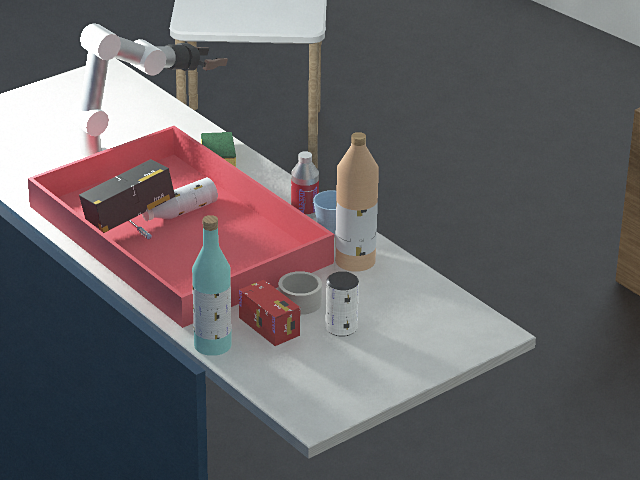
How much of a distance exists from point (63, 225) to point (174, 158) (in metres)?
0.400

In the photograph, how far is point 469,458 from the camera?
4.665 metres

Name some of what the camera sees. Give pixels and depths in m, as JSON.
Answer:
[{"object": "bottle", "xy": [304, 185], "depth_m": 4.355}]

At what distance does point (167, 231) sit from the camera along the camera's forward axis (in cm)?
435.1

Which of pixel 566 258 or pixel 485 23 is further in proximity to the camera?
pixel 485 23

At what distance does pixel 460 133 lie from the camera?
19.645 feet

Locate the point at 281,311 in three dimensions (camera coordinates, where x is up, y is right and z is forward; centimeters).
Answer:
(-14.5, -7.8, 397.3)

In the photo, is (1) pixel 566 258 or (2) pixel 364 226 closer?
(2) pixel 364 226

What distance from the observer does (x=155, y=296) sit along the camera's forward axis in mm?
4094

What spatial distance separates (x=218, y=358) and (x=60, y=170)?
2.397 feet

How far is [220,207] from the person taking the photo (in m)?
4.439

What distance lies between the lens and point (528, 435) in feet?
15.558

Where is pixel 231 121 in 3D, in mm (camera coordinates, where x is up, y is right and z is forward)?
(364, -272, 6032)

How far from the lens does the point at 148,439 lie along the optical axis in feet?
11.988

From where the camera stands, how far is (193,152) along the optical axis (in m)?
4.561

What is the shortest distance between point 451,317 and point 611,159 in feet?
6.292

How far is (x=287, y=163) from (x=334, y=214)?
1.532 m
